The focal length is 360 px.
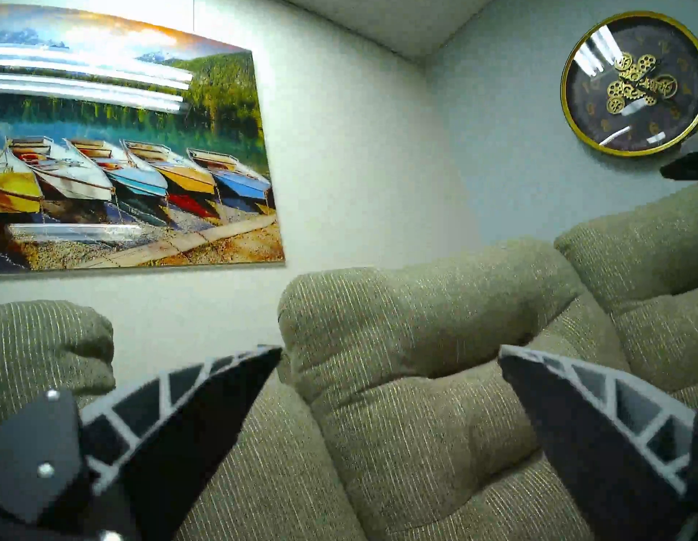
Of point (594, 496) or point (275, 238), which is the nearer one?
point (594, 496)

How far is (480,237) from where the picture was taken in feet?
5.452

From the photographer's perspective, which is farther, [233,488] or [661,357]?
[661,357]

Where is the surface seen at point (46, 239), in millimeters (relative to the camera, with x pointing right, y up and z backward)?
(-664, 62, -713)

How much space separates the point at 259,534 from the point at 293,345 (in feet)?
1.031

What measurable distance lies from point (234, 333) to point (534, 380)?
0.892 m

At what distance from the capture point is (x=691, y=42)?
0.882 meters

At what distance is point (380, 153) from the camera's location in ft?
4.813

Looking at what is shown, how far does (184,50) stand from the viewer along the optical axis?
1046mm

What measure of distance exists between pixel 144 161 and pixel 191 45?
47.8cm

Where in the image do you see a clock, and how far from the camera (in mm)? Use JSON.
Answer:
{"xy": [635, 83], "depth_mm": 1075}

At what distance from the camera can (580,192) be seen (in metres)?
1.289

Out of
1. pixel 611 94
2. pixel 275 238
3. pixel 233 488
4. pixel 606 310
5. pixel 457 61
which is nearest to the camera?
pixel 233 488

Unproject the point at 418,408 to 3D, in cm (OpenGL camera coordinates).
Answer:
(11.3, -23.0, -57.5)

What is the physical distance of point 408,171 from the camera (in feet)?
5.061

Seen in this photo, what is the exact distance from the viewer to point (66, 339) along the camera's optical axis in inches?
15.99

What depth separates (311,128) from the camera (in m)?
1.274

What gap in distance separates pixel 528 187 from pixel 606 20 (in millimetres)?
765
